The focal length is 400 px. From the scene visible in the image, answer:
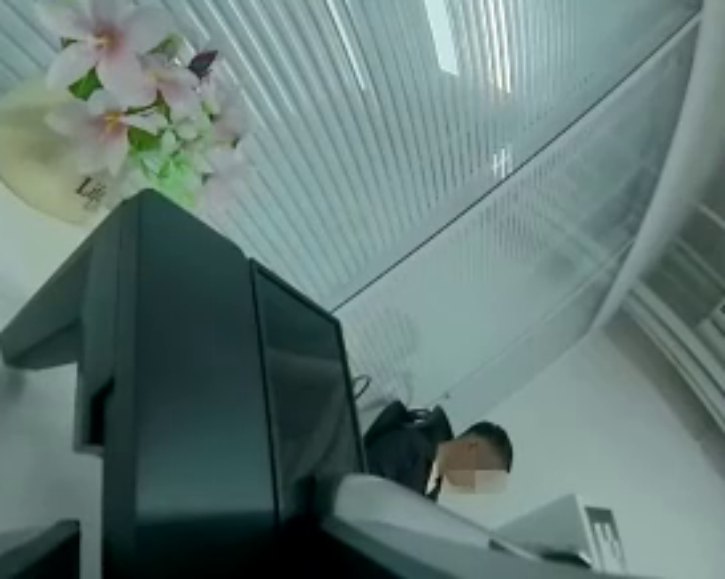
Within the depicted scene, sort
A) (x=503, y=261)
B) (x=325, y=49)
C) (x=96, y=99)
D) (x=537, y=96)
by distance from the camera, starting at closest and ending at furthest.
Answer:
(x=96, y=99) < (x=325, y=49) < (x=537, y=96) < (x=503, y=261)

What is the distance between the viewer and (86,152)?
195 millimetres

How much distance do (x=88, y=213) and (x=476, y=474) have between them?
1.309 meters

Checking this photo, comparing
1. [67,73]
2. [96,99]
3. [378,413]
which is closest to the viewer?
[67,73]

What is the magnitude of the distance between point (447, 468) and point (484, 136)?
994 millimetres

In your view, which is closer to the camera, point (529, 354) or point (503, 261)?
point (503, 261)

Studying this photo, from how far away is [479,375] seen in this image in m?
1.790

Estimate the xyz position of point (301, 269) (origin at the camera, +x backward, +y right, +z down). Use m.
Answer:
(-0.707, -0.104, -0.036)

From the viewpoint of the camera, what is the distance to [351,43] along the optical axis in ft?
1.602

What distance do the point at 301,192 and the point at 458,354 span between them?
101.0cm

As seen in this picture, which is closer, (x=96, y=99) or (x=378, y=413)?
(x=96, y=99)

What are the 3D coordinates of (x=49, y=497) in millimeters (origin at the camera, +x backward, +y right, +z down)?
(-94, -100, 72)

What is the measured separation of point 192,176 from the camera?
259 millimetres

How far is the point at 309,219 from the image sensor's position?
2.093ft

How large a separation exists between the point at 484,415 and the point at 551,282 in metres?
1.298

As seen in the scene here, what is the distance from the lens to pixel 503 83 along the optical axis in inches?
27.70

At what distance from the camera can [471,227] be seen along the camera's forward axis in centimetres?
91.4

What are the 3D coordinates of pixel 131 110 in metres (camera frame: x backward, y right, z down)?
(-0.204, -0.129, -0.114)

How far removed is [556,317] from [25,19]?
2.072 meters

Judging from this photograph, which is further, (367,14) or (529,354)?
(529,354)

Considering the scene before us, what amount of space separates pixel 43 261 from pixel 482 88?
704 millimetres

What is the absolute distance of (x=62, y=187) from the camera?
21.8 centimetres

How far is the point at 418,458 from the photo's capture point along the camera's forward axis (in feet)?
4.121
